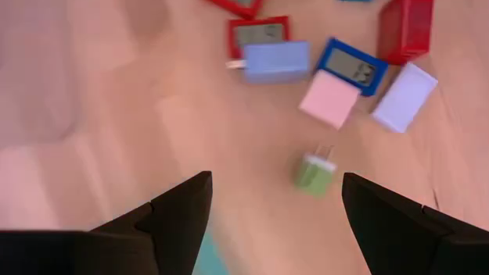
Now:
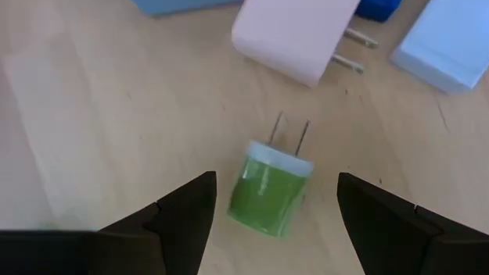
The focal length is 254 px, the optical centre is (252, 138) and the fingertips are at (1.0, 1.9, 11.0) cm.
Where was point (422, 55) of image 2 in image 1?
[383, 117]
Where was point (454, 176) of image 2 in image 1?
[395, 168]
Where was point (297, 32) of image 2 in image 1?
[331, 107]
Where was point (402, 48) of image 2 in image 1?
[374, 114]
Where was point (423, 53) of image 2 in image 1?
[383, 116]
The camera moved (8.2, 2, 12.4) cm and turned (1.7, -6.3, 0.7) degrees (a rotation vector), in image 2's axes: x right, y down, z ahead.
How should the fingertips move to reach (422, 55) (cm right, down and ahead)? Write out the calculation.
Match in image 1: (383, 117)
Lens distortion: small
Corrected for the turn = (383, 117) rotated by (-1.7, 6.3, -0.7) degrees = (420, 122)
Parallax in y = 122 - 55 = 67 px
Pixels from centre = 122 - 138 = -16 px
Depth = (focal length · move down - pixels from centre · move ahead) / parallax = (254 · 2 - (-16) · 12.4) / 67 = (508 - (-198.4)) / 67 = 706.4 / 67 = 10.5 cm
Right of the camera = (x - centre x) · depth / focal length = (422 - 252) · 10.5 / 254 = 7.0 cm
Down from the camera = (y - centre y) · depth / focal length = (55 - 138) · 10.5 / 254 = -3.4 cm
Offset = (right, down, depth) - fingertips = (7.0, -3.4, 10.5) - (1.0, 1.9, 11.0) = (6.0, -5.3, -0.5) cm
Is that point where the fingertips would close? no
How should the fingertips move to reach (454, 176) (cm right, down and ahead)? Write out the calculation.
Match in image 1: (395, 168)
Lens distortion: small
Corrected for the turn = (395, 168) rotated by (-1.7, 6.3, -0.7) degrees = (436, 176)
Parallax in x = 436 - 454 = -18 px
Pixels from centre = 436 - 252 = 184 px
Depth = (focal length · move right - pixels from centre · move ahead) / parallax = (254 · 8.2 - 184 · 12.4) / (-18) = (2082.8 - 2281.6) / (-18) = -198.8 / (-18) = 11.0 cm
Right of the camera ≈ 8.9 cm
Down from the camera ≈ 1.7 cm
Offset = (right, down, depth) - fingertips = (8.9, 1.7, 11.0) - (1.0, 1.9, 11.0) = (7.9, -0.2, 0.0) cm
Is that point where the fingertips would close? no
